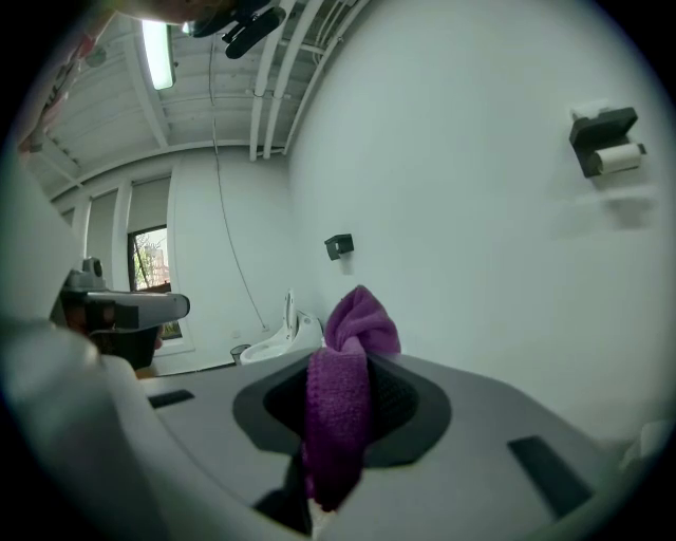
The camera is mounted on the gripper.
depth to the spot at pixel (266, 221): 1.80m.
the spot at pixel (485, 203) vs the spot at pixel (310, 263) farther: The spot at pixel (310, 263).
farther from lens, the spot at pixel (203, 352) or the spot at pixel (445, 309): The spot at pixel (203, 352).
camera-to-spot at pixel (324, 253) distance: 1.29m.
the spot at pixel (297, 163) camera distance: 1.59m.
